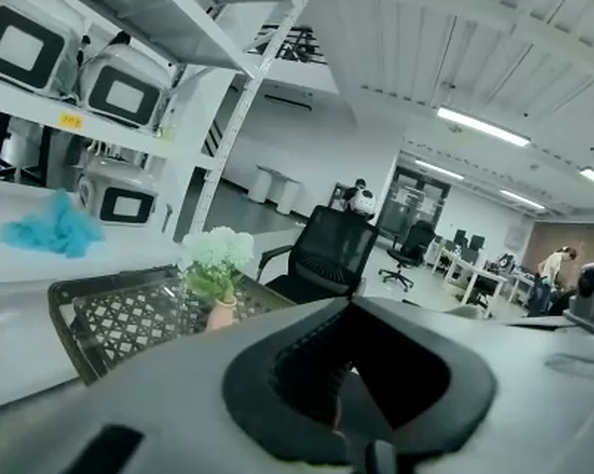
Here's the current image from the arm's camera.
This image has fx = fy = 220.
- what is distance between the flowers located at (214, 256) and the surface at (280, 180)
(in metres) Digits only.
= 4.5
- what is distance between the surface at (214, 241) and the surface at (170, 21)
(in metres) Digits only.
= 0.8
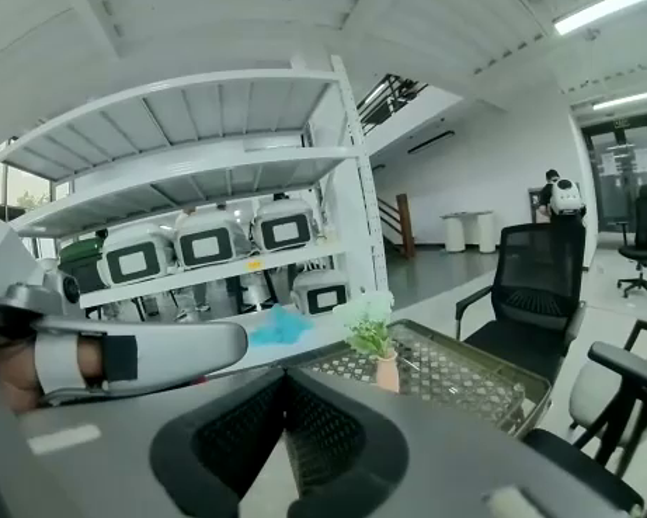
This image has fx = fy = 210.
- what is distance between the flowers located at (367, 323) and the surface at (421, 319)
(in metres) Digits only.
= 1.7
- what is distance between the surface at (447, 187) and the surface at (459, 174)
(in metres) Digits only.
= 0.4
